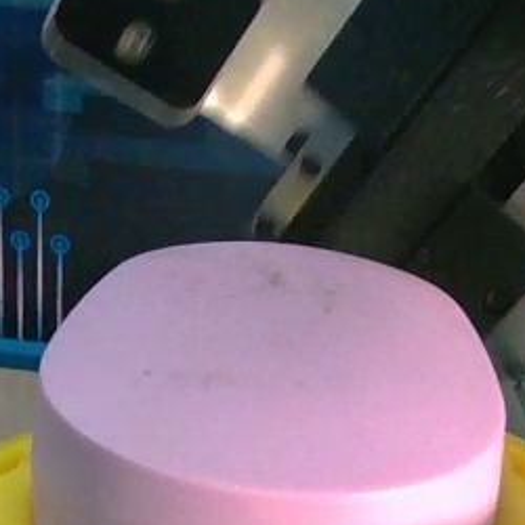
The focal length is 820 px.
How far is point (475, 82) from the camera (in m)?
0.173
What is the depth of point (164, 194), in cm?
70.3
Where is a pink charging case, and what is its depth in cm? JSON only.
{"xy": [267, 433], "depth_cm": 5.9}
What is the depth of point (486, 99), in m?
0.174
